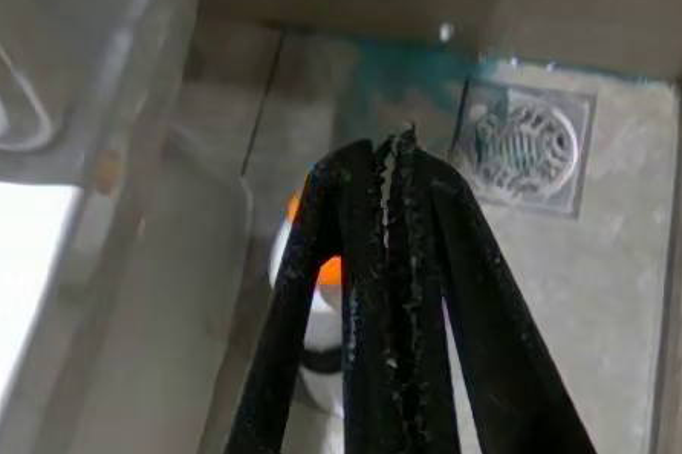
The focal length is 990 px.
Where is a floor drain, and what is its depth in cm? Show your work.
Pixel: (523, 145)
Endpoints: (455, 135), (582, 155)
Size in the image = √((582 − 455)² + (155 − 135)²) = 129 px
Physical size ≈ 9.6 cm
Depth = focal length × physical size / size in the image = 990 × 9.6 / 129 = 73.7 cm
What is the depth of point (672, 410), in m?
0.629
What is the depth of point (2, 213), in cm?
32.5
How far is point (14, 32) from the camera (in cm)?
26.8
